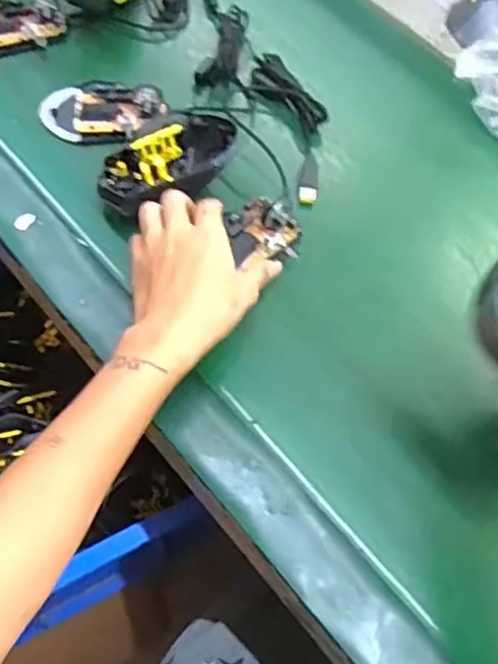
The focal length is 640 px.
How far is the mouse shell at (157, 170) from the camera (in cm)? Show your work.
Opposite edges: (99, 197), (237, 128)
True span: about 12.4 cm
Span in pixels = sqrt((237 - 99)^2 + (197 - 128)^2) = 154 px
Depth = focal length * true span / span in pixels = 640 * 12.4 / 154 = 51.5 cm
